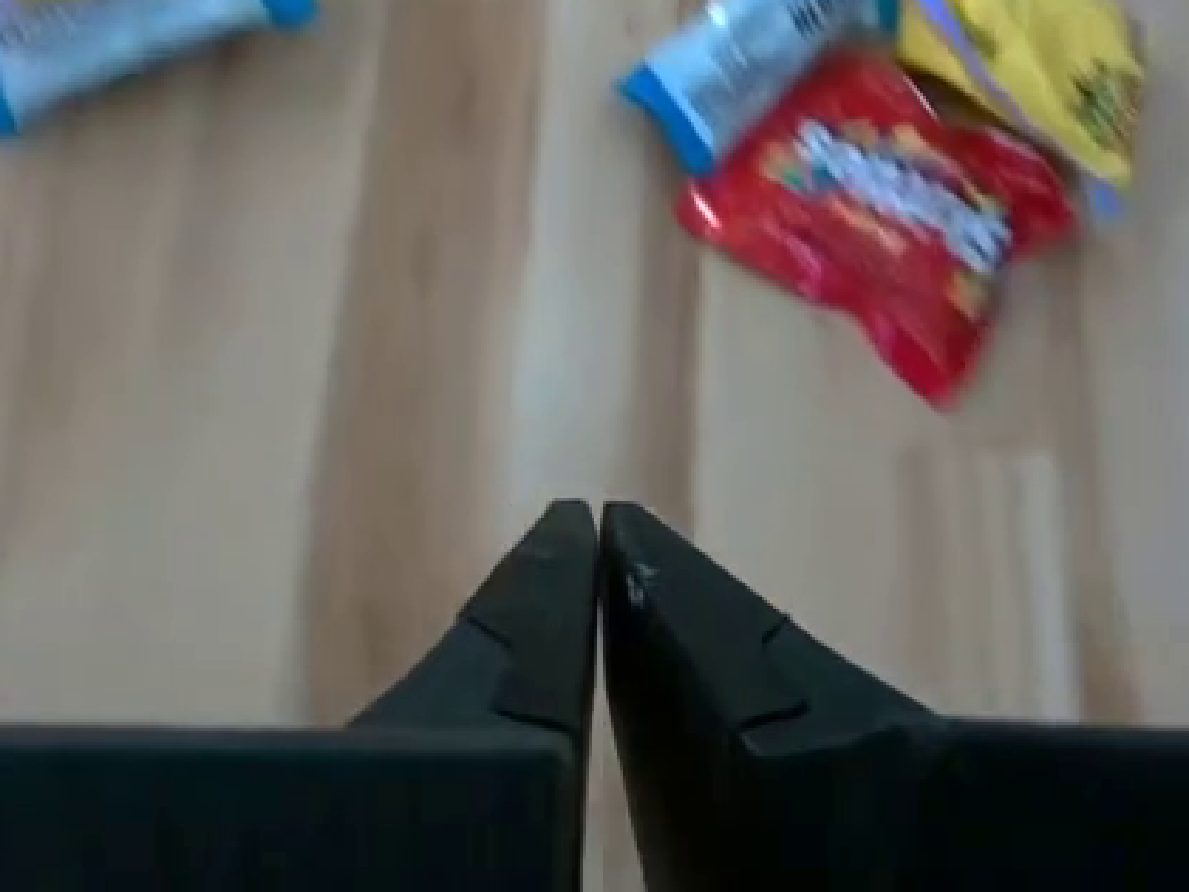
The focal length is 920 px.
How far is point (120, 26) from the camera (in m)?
0.22
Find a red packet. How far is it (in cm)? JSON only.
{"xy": [873, 202], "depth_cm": 22.1}
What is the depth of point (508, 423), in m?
0.21
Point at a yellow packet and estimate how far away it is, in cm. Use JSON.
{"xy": [1012, 32], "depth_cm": 22.0}
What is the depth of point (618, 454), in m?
0.21
